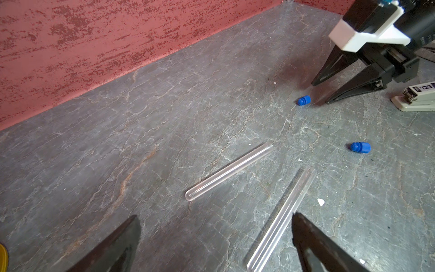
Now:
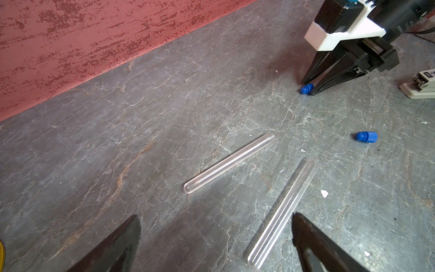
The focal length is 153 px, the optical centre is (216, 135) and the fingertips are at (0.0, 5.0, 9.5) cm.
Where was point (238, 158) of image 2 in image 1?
[237, 166]
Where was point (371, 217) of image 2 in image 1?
[366, 226]
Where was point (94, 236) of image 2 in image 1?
[97, 242]
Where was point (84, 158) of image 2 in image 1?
[88, 165]
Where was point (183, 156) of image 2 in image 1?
[184, 164]
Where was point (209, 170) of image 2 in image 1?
[210, 178]
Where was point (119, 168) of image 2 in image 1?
[122, 175]
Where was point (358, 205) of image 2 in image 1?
[354, 213]
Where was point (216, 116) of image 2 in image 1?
[217, 125]
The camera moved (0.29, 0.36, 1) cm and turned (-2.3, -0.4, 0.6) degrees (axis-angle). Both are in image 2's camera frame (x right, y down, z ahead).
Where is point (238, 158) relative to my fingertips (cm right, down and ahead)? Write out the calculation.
In image 1: (237, 166)
Lens distortion: small
Without the rotation = (237, 166) rotated by (2.3, 0.4, -0.6) degrees = (238, 159)
Disparity in y = 159 - 158 = 1 px, too small to triangulate
Depth by eye ≈ 23.2 cm
Right of the camera ≈ 3.3 cm
Down from the camera ≈ 3.2 cm
Offset = (right, down, depth) - fingertips = (3.3, 3.2, 23.2) - (0.0, 5.0, 9.5) = (3.3, -1.8, 13.7) cm
Is that point where the fingertips would close? no
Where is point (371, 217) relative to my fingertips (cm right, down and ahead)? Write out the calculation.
In image 1: (366, 226)
Lens distortion: small
Without the rotation = (366, 226) rotated by (2.3, 0.4, -0.6) degrees = (366, 217)
Disparity in x = 366 - 371 = -5 px, too small to triangulate
Depth by eye ≈ 18.3 cm
Right of the camera ≈ 18.7 cm
Down from the camera ≈ 9.3 cm
Offset = (right, down, depth) - fingertips = (18.7, 9.3, 18.3) - (0.0, 5.0, 9.5) = (18.7, 4.3, 8.8) cm
Is that point where the fingertips would close? no
